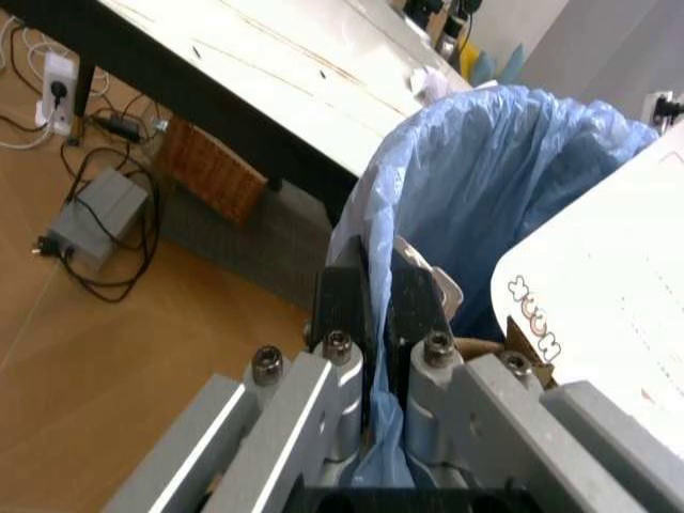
Question: Quick one: the spot at pixel column 220, row 25 nearer the lens than the spot at pixel column 50, row 70?
Answer: yes

Question: From the spot at pixel column 389, row 33, how far is the spot at pixel column 220, row 25? Tell me briefly.
Answer: Around 54.1cm, point to point.

Question: Could you work out the distance between the spot at pixel column 152, row 328 and the spot at pixel column 16, row 270? Tell me briefly.
Answer: The distance is about 31.3cm.

Question: Which is nearer to us in this shot, the spot at pixel column 389, row 33 or the spot at pixel column 152, row 328? Tell me briefly.
Answer: That's the spot at pixel column 389, row 33.

Question: Does the spot at pixel column 16, row 270 or the spot at pixel column 280, row 128 sit farther from the camera? Tell me briefly.
Answer: The spot at pixel column 16, row 270, by depth.

Question: Tell me the distance between the camera and the spot at pixel column 50, row 378. Tell me briefly.
Answer: The spot at pixel column 50, row 378 sits about 76.1cm away.

Question: Roughly how far is the spot at pixel column 50, row 378 from the spot at pixel column 50, row 70 in the actual scene? Tell me briefly.
Answer: I get 67.5cm.

